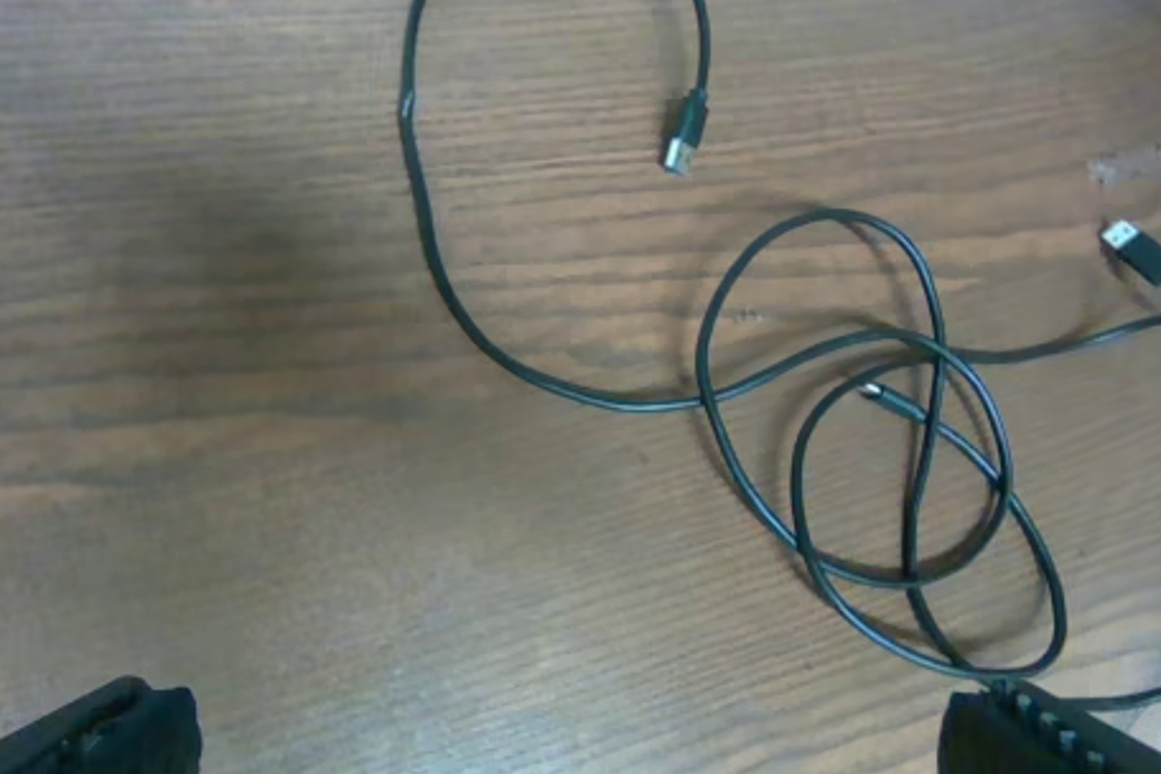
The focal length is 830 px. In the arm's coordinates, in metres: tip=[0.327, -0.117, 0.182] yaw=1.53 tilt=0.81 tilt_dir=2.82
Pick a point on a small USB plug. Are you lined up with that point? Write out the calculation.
Small USB plug: at (1134, 245)
Going straight down, the gripper lands at: (407, 712)
Gap right in the image: about 0.343 m
Gap up in the image: about 0.225 m
Image right, in the arm's axes = (cos(yaw), sin(yaw)) = (cos(1.53), sin(1.53)) = (0.041, 0.999)
Image up, in the arm's axes = (-sin(yaw), cos(yaw)) = (-0.999, 0.041)
Move = gap right * image right + gap up * image up = 0.343 * (0.041, 0.999) + 0.225 * (-0.999, 0.041) = (-0.211, 0.352) m
New position = tip + move = (0.327, -0.117) + (-0.211, 0.352) = (0.116, 0.235) m
Length of the move = sqrt((-0.211)^2 + 0.352^2) = 0.410 m
Lined up (within 0.02 m)? 0.410 >= 0.02, so no
